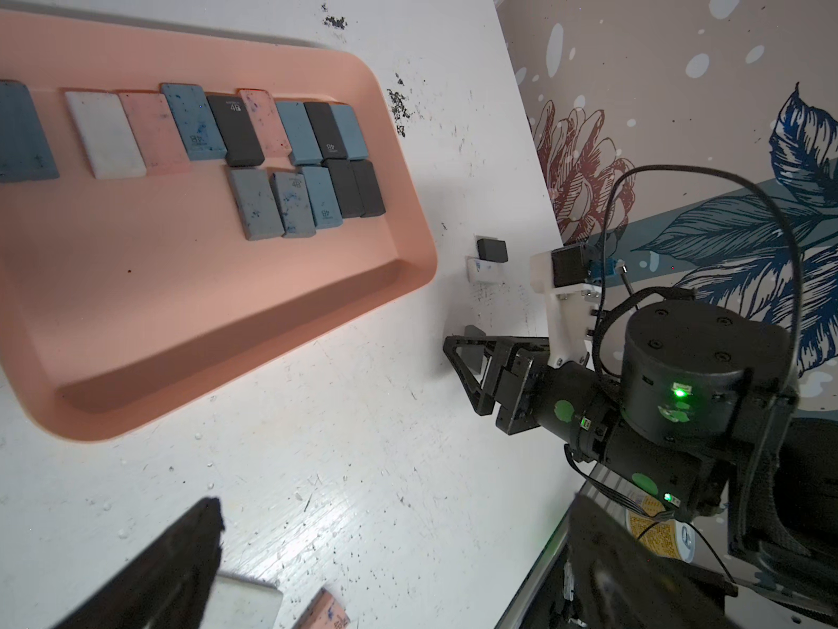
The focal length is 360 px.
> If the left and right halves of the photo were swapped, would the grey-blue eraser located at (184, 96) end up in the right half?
yes
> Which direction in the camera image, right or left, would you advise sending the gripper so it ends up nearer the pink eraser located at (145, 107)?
left
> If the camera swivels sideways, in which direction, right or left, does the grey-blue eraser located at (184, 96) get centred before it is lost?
left
